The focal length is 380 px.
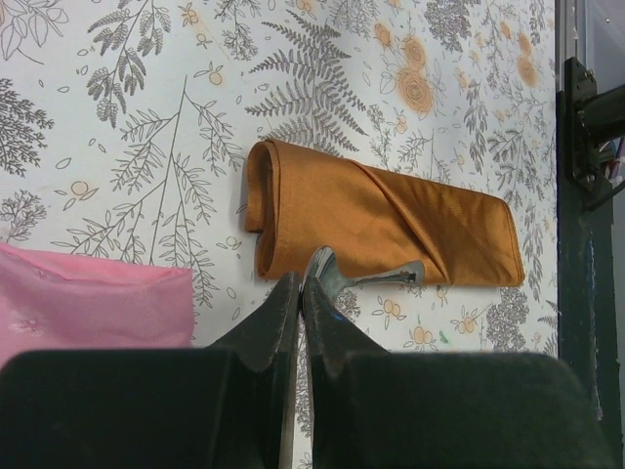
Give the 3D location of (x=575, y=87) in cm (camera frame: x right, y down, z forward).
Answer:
(36.7, -20.4, 51.3)

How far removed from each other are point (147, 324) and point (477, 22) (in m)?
0.459

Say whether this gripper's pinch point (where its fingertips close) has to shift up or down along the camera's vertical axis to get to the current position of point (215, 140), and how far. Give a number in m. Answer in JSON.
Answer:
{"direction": "up", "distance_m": 0.078}

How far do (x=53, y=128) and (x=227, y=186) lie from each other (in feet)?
0.305

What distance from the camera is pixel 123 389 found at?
31 millimetres

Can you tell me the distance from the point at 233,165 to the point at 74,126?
8.7 centimetres

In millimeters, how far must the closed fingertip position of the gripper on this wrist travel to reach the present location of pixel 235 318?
86

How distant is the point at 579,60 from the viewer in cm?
55.6

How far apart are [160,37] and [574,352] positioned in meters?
0.478

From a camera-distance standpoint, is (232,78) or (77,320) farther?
(232,78)

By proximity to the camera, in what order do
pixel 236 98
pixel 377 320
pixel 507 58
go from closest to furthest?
pixel 236 98 → pixel 377 320 → pixel 507 58

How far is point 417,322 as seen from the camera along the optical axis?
292 mm

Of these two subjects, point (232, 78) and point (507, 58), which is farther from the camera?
point (507, 58)

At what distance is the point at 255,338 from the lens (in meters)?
0.085

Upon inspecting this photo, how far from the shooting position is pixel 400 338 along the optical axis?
0.923ft

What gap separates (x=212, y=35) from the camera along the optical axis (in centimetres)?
24.6

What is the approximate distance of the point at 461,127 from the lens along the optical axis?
37.0 cm

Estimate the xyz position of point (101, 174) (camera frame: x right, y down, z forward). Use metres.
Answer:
(-0.106, -0.033, 0.198)

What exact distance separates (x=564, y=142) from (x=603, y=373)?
0.282 meters

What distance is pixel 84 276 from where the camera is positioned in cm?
17.1

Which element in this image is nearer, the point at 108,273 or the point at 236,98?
the point at 108,273

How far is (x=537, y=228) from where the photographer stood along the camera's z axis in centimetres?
40.9

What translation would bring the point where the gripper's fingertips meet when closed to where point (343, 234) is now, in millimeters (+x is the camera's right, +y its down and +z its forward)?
(26, -20, 95)

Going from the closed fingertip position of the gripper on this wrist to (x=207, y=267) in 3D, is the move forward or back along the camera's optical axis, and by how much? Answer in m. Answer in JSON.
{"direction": "forward", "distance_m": 0.068}

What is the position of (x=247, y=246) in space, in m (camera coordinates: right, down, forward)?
(-0.035, 0.005, 0.232)

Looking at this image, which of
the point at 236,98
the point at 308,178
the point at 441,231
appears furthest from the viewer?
the point at 441,231

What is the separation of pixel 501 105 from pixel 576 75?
0.207 m
